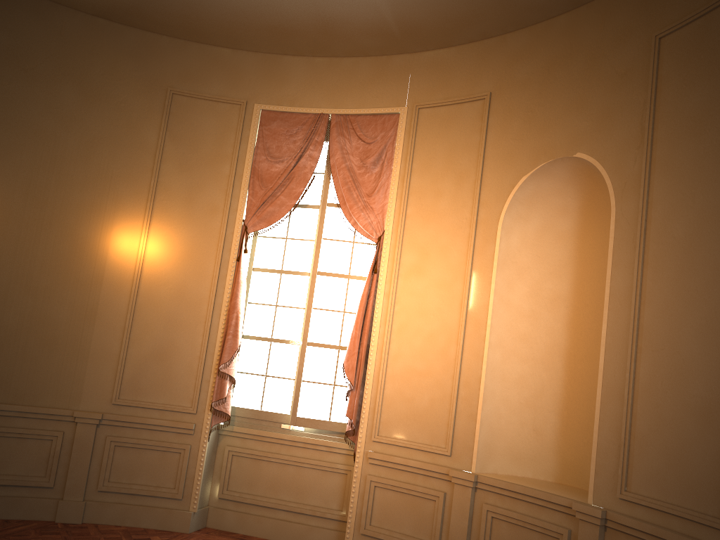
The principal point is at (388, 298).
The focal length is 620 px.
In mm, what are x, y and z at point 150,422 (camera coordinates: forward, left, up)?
(5231, 1996, -1041)

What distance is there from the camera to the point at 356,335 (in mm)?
5047

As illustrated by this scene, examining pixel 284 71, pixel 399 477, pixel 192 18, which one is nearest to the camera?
pixel 399 477

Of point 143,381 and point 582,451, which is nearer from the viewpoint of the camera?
point 582,451

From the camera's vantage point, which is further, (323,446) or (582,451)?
(323,446)

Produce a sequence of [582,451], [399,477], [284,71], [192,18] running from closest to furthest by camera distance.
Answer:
[582,451], [399,477], [192,18], [284,71]

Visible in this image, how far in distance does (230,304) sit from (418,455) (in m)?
2.02

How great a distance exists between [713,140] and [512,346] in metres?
1.94

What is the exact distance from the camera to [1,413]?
195 inches

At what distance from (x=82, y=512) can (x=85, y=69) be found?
3.73 m

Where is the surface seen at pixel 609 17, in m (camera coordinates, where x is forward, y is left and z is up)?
(4.24, -1.50, 1.91)

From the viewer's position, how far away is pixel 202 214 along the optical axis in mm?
5515

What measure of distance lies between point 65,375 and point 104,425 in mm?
518

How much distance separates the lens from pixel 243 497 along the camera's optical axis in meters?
5.39

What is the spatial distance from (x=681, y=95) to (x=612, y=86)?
1.90 ft

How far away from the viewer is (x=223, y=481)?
5445 millimetres

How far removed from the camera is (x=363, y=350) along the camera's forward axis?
5.04 m

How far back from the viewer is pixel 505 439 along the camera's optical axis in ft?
14.9

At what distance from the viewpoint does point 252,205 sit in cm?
553

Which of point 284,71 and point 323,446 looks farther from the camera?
point 284,71

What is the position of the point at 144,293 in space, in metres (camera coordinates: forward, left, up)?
(5.37, 2.11, 0.05)

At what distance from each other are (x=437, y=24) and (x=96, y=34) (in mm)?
2981

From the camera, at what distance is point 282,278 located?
5638 mm
